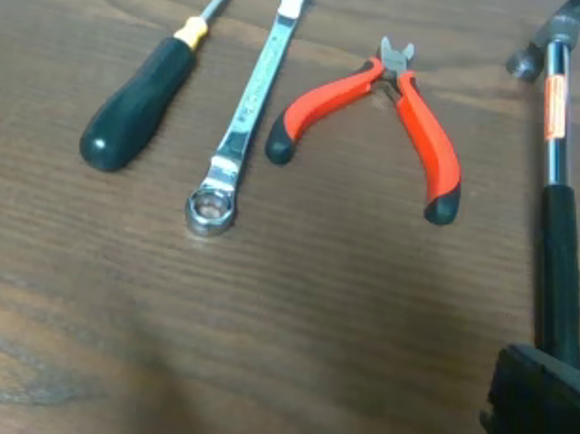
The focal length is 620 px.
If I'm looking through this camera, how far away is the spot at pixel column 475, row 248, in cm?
26.6 centimetres or so.

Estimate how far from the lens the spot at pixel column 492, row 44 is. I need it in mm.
It's about 345 millimetres away.

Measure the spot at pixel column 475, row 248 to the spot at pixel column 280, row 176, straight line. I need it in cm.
It's about 8.4 centimetres.

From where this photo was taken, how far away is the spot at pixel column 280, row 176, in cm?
Looks like 26.4 centimetres.

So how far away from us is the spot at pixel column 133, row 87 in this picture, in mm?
253 millimetres, roughly.

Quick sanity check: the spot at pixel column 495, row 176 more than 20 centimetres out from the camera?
Yes

